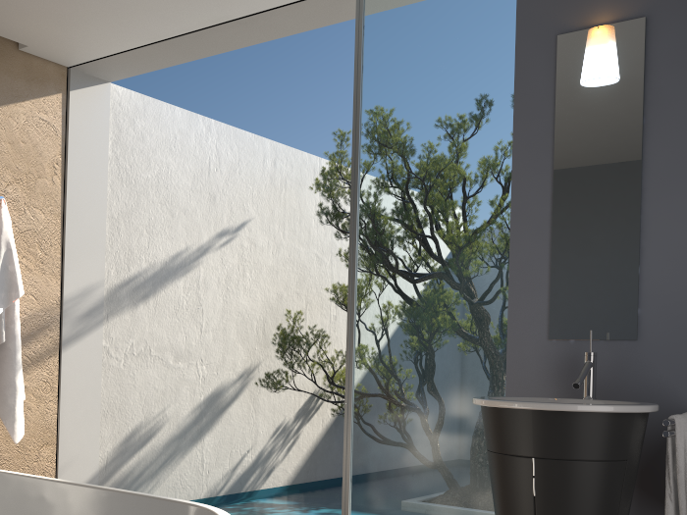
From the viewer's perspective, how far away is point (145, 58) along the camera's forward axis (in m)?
5.65

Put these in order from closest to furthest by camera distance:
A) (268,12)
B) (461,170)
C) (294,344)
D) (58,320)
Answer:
(461,170), (268,12), (58,320), (294,344)

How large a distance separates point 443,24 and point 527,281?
134cm

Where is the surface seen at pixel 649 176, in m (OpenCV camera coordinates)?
(1.19, -0.31, 3.52)

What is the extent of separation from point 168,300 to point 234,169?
52.1 inches

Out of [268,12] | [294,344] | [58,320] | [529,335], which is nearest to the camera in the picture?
[529,335]

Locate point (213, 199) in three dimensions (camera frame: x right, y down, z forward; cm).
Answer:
(-103, -46, 694)

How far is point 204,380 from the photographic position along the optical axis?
22.1ft

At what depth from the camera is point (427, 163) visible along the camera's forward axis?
4.23 metres

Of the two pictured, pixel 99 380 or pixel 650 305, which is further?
pixel 99 380

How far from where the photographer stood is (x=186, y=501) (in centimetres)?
262

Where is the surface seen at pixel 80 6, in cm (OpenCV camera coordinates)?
(-143, -136, 486)

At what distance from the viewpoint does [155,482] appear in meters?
6.23

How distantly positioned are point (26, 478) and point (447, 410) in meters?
1.90

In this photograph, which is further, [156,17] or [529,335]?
[156,17]

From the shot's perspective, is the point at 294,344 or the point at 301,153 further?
the point at 301,153

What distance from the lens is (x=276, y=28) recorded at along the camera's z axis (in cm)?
515

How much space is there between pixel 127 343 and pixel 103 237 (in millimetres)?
765

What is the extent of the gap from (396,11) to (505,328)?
65.6 inches

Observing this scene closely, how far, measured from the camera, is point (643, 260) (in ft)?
11.5

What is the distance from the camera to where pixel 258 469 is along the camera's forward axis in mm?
7214

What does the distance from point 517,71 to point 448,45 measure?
47 cm

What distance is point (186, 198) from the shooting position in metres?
6.69
